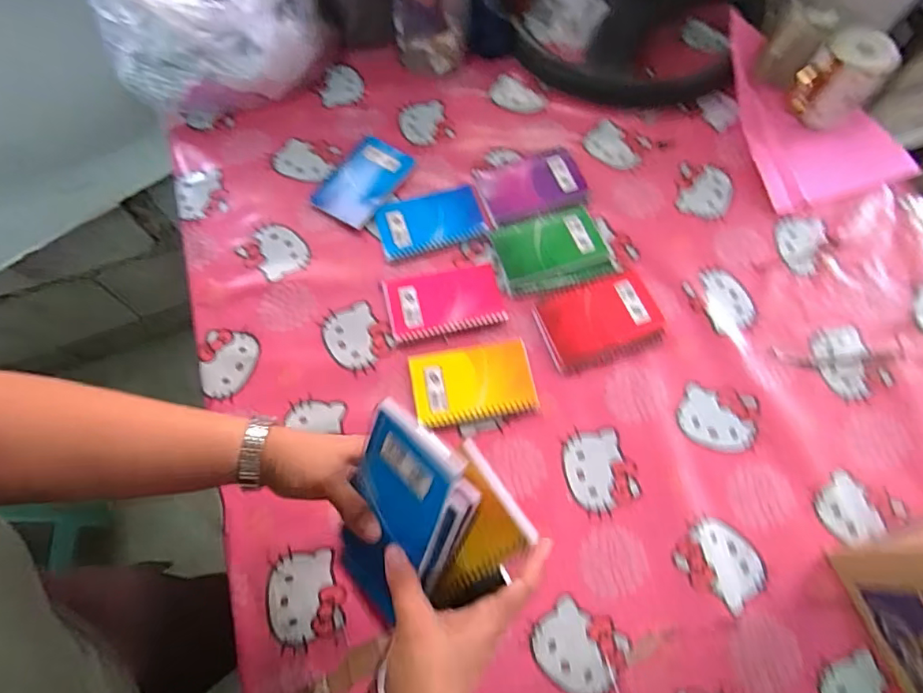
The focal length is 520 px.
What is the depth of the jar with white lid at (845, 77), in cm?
68.1
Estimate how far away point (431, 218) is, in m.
0.657
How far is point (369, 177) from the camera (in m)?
0.686
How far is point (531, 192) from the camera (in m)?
0.672
